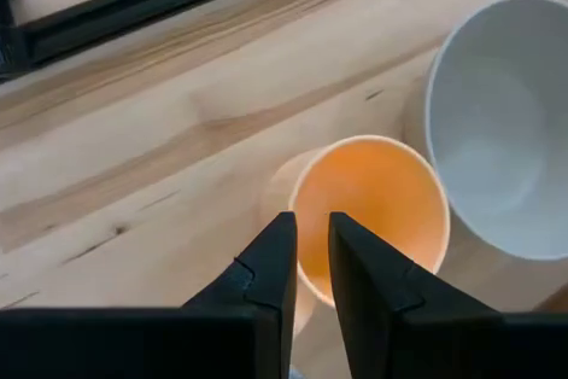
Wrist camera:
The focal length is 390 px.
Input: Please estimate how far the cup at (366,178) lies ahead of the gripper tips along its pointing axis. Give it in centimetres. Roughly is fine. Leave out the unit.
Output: 11
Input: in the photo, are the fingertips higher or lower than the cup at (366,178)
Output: lower
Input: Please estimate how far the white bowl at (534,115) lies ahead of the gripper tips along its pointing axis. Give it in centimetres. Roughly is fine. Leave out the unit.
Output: 21
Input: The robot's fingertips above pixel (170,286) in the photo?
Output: yes
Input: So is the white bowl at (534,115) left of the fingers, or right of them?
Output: right
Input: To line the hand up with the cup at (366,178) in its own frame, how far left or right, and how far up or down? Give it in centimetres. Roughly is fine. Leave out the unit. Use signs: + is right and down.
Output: 4, 3
